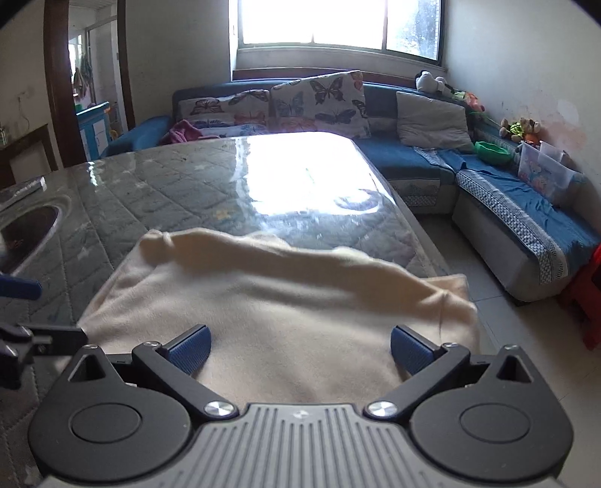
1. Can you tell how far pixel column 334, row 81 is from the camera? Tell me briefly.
Pixel column 334, row 81 lies at roughly 1555 millimeters from the camera.
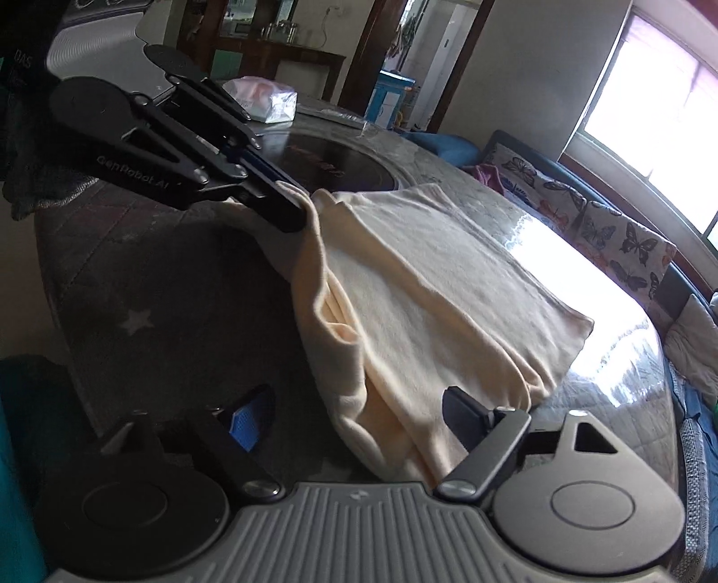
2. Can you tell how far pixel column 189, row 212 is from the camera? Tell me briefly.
Pixel column 189, row 212 lies at roughly 259 millimeters from the camera.
